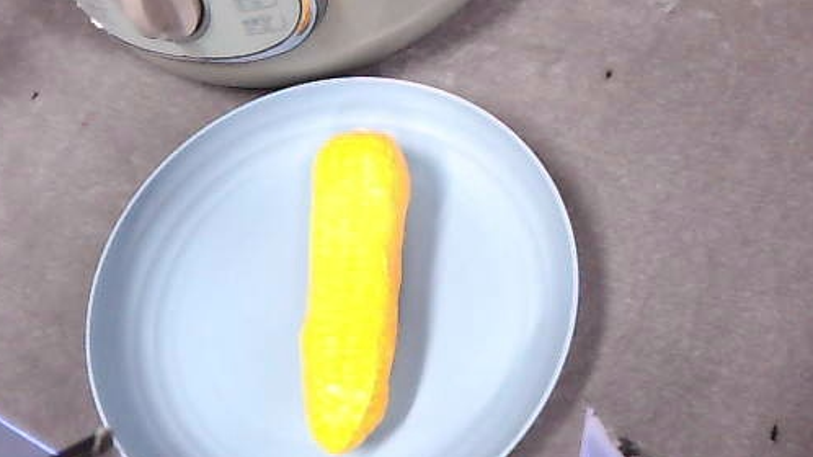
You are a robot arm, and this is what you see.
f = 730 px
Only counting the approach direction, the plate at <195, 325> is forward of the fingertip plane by 181 millimeters.
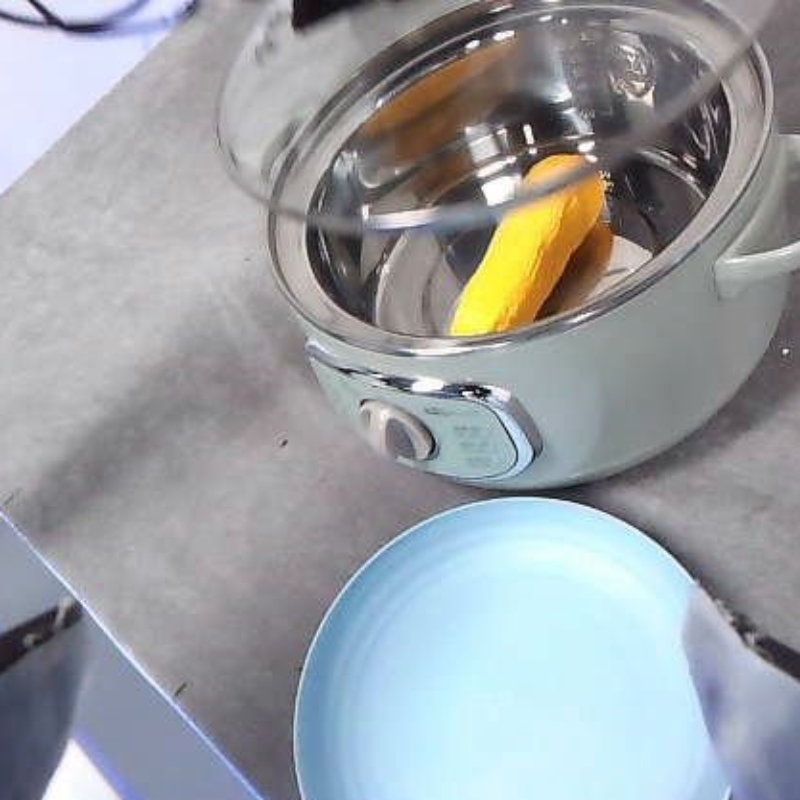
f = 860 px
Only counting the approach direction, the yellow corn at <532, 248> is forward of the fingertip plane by 320 millimeters.
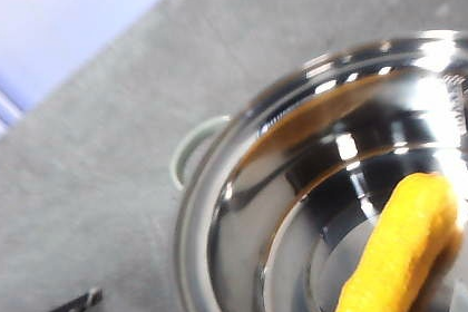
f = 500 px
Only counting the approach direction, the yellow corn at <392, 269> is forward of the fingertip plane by 133 millimeters.
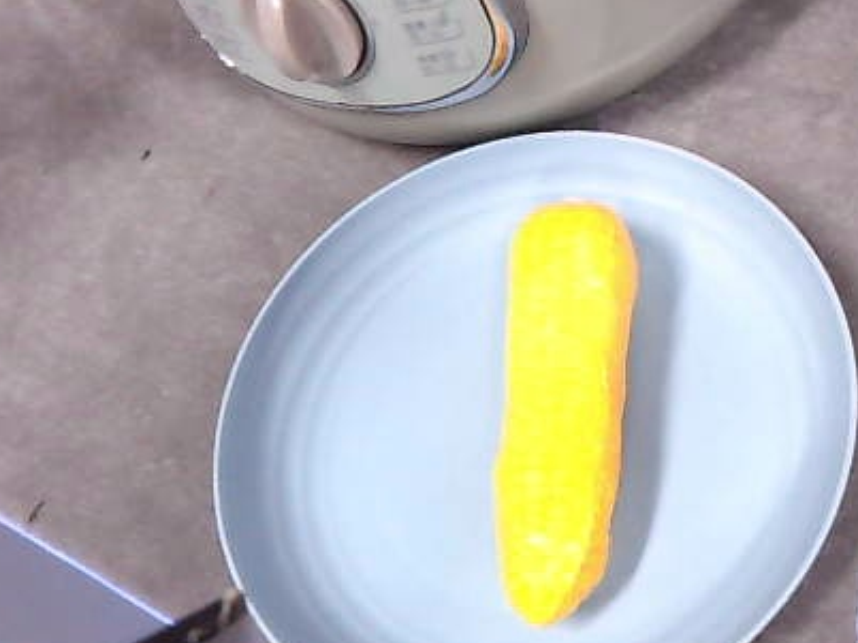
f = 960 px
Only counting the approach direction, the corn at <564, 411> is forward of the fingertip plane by 143 millimeters.
